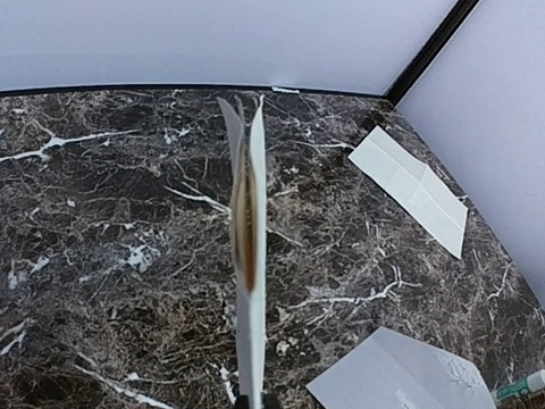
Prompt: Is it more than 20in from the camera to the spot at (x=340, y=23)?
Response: yes

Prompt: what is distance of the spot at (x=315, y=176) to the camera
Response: 54.5cm

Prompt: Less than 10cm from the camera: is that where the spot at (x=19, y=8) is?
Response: no

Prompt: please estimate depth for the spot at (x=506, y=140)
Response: 75.9cm

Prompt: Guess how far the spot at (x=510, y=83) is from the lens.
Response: 72.8cm

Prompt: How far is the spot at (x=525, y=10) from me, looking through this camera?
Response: 65.9cm

